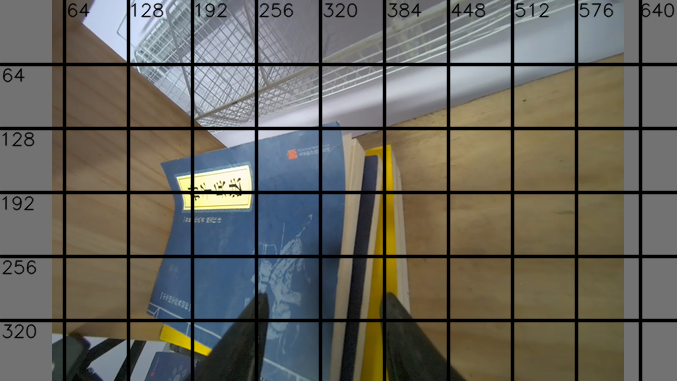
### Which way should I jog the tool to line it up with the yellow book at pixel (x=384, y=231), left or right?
right

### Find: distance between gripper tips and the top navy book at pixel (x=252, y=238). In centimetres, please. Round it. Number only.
7

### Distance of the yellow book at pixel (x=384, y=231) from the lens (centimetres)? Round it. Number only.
13

